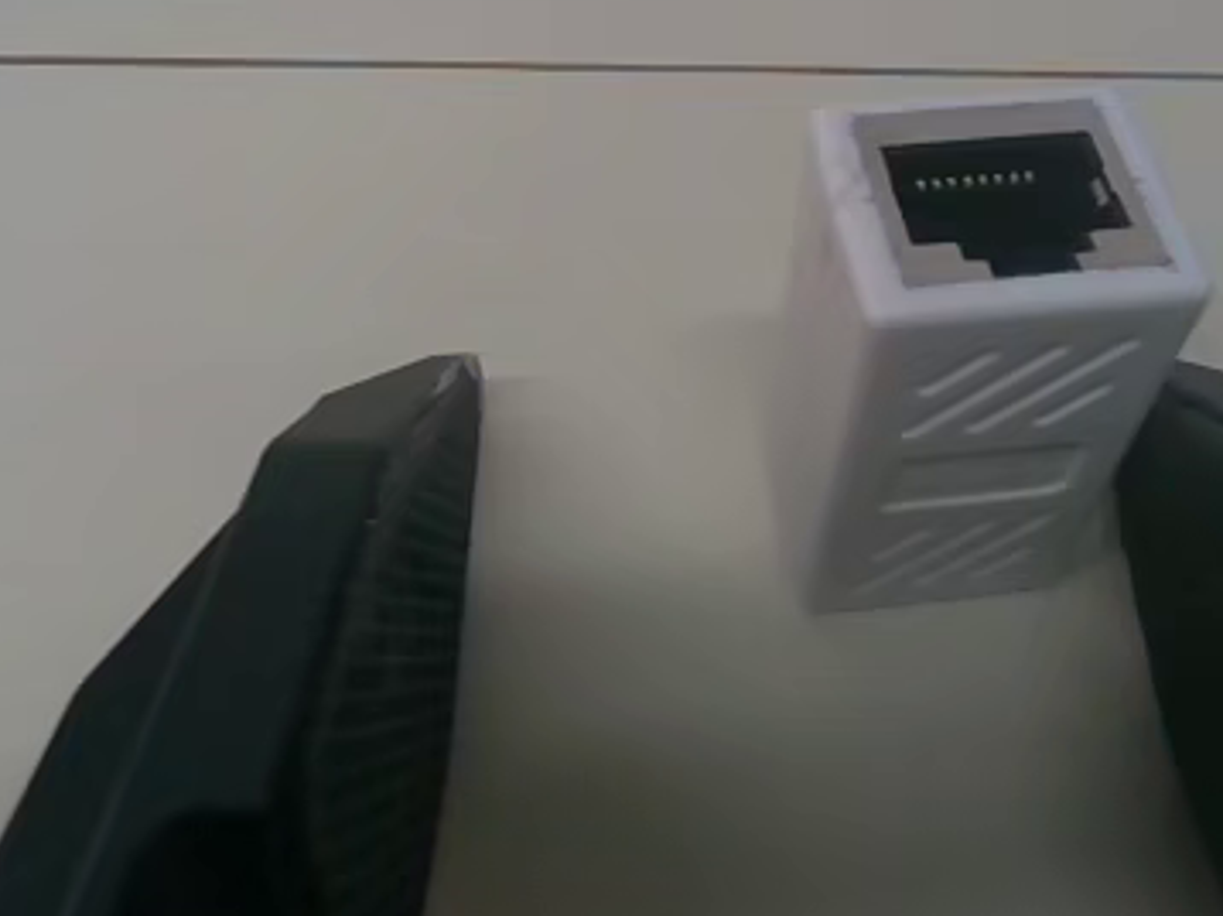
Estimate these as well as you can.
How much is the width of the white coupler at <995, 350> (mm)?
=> Width-wise, the white coupler at <995, 350> comes in at 26 mm.
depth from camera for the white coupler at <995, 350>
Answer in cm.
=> From the viewpoint of this photo, the white coupler at <995, 350> is 7.7 cm away.
